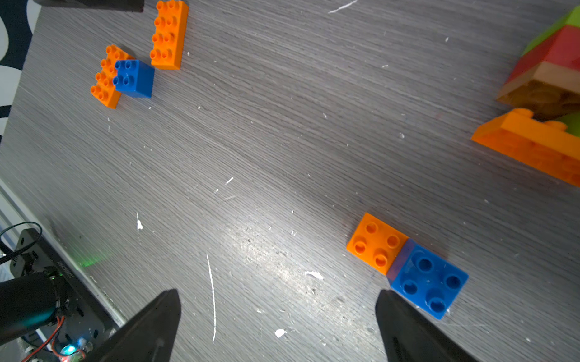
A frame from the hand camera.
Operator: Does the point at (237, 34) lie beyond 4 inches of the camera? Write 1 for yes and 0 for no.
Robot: 1
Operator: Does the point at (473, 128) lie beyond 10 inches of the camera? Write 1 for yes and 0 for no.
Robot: 0
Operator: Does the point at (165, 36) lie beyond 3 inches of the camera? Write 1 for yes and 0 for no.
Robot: 1
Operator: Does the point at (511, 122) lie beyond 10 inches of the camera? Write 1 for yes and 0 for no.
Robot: 0
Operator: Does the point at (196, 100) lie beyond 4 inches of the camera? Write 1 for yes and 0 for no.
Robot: 1
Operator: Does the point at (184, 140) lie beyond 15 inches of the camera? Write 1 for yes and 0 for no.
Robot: 0
